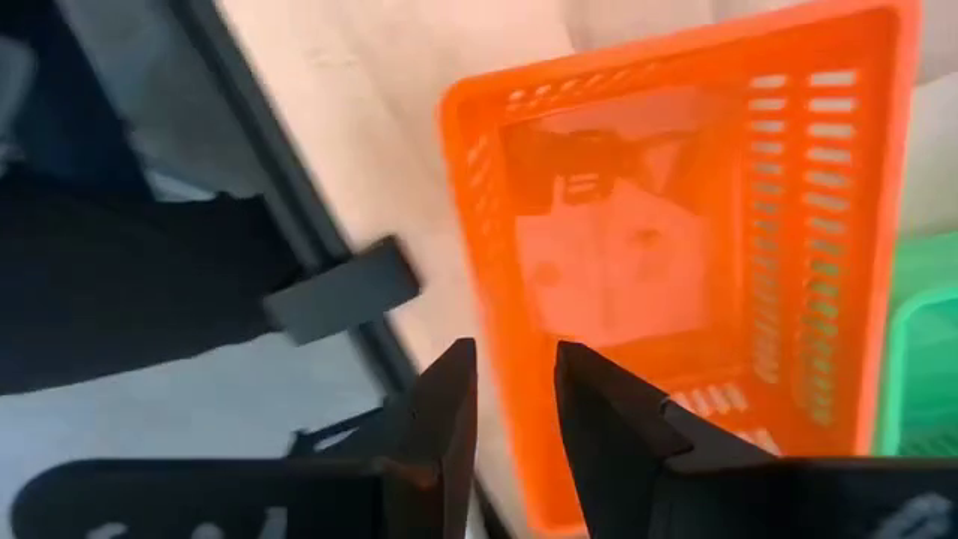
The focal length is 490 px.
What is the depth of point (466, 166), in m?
0.12
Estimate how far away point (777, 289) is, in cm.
17.3
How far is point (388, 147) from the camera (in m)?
0.17
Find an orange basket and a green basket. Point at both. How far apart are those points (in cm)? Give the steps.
Orange basket: at (677, 162), depth ≈ 17.2 cm
Green basket: at (916, 433), depth ≈ 20.6 cm
Gap across the image ≈ 16.0 cm
Depth gap = 20.6 - 17.2 = 3.4 cm
Total distance = √(gap across the image² + depth gap²) = √(16.0² + 3.4²) = 16.4 cm
